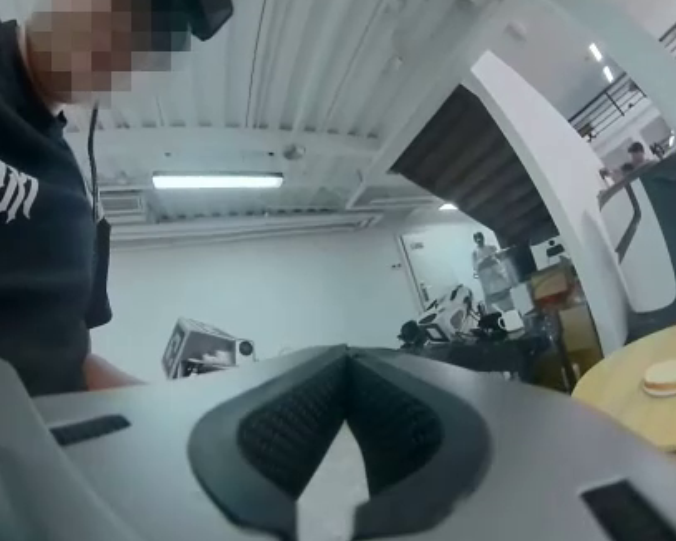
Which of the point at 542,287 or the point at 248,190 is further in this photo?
the point at 248,190

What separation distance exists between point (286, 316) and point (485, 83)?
3.166 m

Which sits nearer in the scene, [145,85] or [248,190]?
[145,85]

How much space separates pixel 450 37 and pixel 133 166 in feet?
9.441

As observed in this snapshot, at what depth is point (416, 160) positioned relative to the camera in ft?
8.233

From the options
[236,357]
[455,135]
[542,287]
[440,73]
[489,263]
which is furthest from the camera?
[489,263]

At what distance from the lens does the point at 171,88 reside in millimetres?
1274

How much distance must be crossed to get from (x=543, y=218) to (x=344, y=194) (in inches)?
100.85

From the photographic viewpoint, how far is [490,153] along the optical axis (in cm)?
211.3

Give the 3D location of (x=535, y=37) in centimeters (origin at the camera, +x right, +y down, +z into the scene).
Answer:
(384.3, -426.9, 269.5)

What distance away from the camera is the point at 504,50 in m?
3.006

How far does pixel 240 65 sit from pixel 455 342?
2.174 m

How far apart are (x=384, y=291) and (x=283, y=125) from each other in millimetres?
2636

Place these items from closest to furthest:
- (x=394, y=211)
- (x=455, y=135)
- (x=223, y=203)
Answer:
1. (x=455, y=135)
2. (x=223, y=203)
3. (x=394, y=211)

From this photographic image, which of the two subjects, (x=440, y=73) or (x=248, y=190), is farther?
(x=248, y=190)

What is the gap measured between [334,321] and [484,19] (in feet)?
11.163

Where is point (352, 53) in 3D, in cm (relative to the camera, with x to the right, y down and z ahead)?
(9.5, -149.6, 134.9)

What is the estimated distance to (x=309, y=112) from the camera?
5.953 ft

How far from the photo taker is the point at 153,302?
2729mm

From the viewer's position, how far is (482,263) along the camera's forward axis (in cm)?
250.8

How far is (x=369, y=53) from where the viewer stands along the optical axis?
136.2 centimetres

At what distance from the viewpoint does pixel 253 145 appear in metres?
1.881

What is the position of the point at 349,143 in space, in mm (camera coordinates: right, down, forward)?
(107, -1203, 2185)
